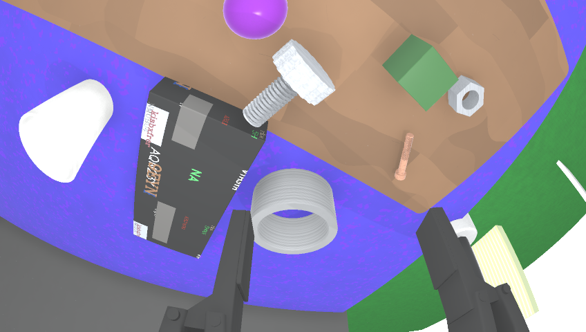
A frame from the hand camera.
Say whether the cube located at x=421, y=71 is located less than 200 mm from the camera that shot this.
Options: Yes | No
Yes
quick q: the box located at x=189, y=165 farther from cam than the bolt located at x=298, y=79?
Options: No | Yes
Yes
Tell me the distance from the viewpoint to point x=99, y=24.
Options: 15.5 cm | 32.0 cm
15.5 cm
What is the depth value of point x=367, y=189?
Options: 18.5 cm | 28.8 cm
28.8 cm
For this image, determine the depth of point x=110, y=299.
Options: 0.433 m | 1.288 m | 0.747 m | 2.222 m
0.433 m
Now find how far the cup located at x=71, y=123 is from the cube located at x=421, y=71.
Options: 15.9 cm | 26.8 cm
26.8 cm
